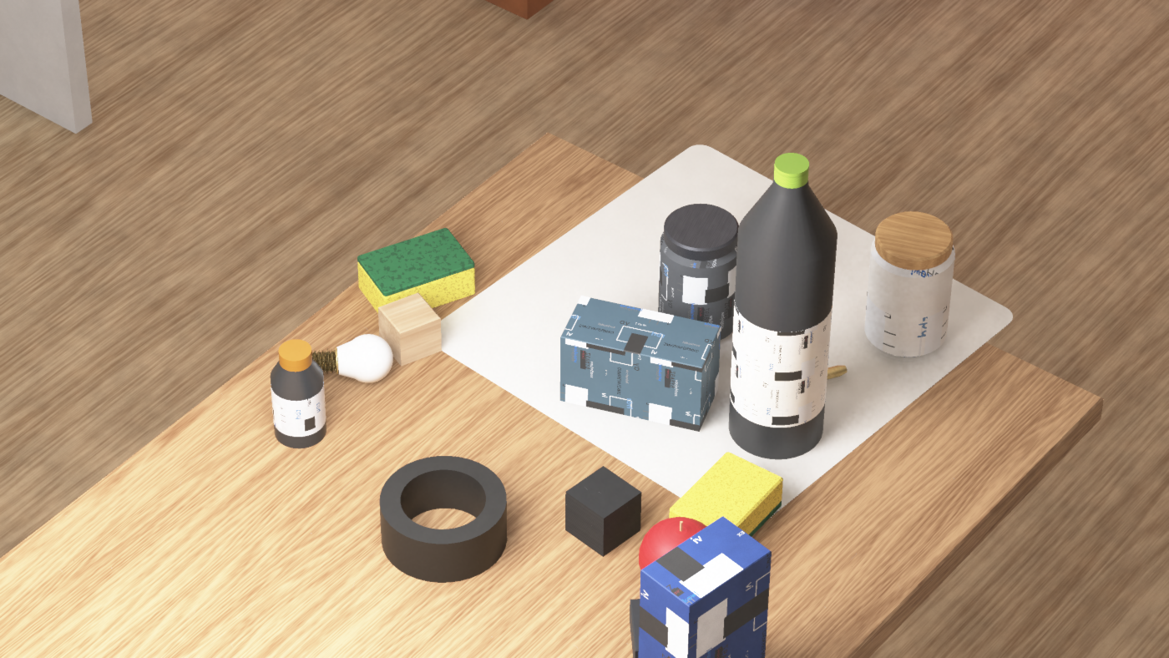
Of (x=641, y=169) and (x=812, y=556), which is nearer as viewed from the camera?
(x=812, y=556)

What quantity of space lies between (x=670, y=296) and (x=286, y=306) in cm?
133.9

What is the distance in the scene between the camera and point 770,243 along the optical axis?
2.889 m

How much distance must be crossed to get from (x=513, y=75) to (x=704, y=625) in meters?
2.163

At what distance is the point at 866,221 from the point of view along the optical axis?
452.5 cm

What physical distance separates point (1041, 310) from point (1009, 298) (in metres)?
0.047

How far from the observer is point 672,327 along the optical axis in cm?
305.8

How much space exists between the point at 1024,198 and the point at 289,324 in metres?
1.032

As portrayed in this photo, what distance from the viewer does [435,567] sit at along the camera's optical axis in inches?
114.47

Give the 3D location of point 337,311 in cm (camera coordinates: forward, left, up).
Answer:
(319.5, 23.8, 1.7)

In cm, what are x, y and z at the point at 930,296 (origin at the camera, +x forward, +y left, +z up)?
(309.6, -32.4, 3.1)

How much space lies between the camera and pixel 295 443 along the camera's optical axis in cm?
304.5

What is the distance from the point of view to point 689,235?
10.162ft

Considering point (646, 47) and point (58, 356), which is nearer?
point (58, 356)

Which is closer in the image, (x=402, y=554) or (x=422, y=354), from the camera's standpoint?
(x=402, y=554)

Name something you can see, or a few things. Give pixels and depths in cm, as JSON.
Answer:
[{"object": "sponge", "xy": [732, 494], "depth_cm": 295.5}, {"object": "cube", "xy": [410, 328], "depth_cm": 311.2}]

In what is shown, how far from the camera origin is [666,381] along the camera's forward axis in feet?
9.975

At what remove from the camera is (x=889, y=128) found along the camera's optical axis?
4684mm
